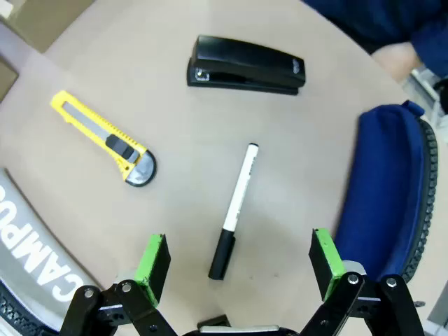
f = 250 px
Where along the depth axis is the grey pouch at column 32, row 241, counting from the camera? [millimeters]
215 mm

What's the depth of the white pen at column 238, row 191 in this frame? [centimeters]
24.2 cm

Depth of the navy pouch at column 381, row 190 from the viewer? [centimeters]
22.1 cm

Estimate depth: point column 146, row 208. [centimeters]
23.5 cm

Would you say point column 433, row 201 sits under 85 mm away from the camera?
no

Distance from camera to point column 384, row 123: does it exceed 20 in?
no

